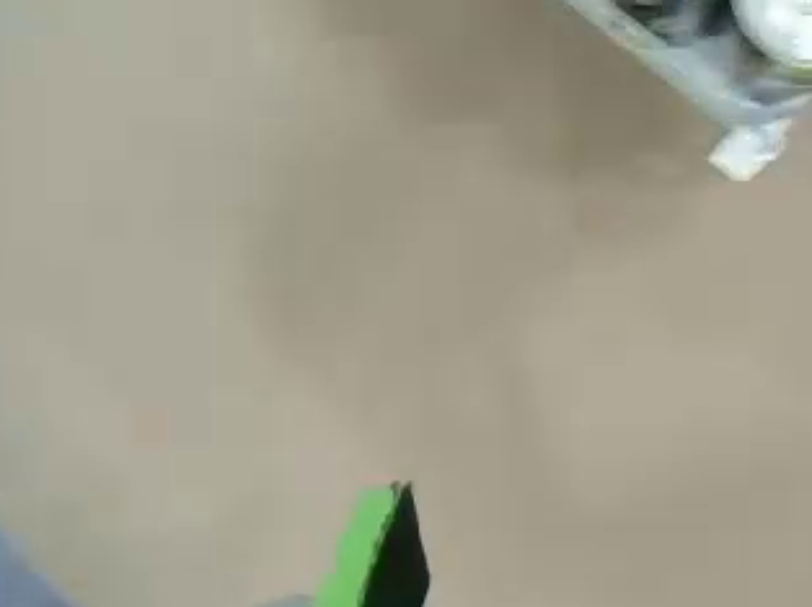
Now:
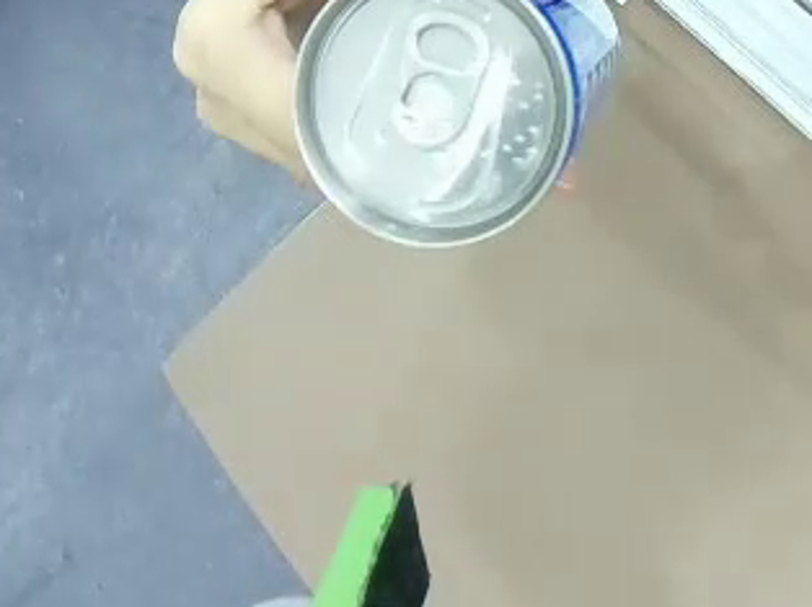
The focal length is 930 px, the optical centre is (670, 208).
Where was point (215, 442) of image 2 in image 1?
out of view
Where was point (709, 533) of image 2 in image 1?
[364, 429]
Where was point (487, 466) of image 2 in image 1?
[108, 373]
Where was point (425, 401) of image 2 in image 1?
[35, 304]
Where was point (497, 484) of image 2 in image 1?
[123, 393]
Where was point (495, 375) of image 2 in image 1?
[96, 261]
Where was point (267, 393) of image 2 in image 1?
out of view
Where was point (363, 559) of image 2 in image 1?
on the gripper
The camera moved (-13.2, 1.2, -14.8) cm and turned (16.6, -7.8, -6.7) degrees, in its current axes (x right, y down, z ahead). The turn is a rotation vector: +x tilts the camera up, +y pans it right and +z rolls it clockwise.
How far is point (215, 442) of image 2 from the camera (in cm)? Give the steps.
Same point in image 1: out of view, so can't triangulate
Estimated depth: about 57.5 cm
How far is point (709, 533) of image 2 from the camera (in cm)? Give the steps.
Same point in image 1: (364, 429)
Lens distortion: too large to triangulate
Estimated depth: about 53.5 cm
